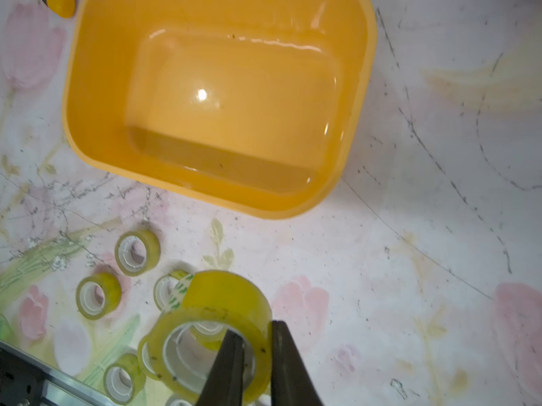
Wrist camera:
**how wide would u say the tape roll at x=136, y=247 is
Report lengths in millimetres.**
It's about 50 millimetres across.

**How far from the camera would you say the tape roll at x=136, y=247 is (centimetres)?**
Maybe 26.8 centimetres.

